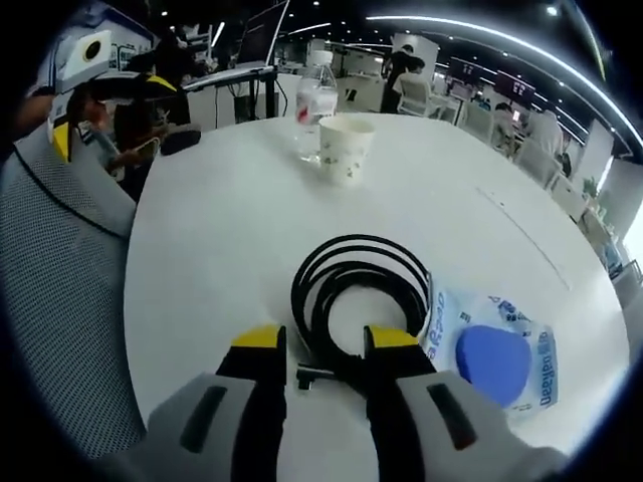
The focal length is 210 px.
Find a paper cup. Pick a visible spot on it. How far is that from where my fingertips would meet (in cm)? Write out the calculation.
Where the fingertips would meet: at (342, 323), depth ≈ 12.8 cm
Paper cup: at (344, 148), depth ≈ 23.5 cm
Forward = object depth - fingertip depth = 23.5 - 12.8 = 10.7 cm
Right of the fingertips ≈ 1.1 cm
Down from the fingertips ≈ -16.0 cm
Total distance = sqrt(forward^2 + right^2 + down^2) = sqrt(10.7^2 + 1.1^2 + (-16.0)^2) = 19.3 cm
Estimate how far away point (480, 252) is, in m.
0.217
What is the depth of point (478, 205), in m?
0.297
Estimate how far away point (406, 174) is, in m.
0.330
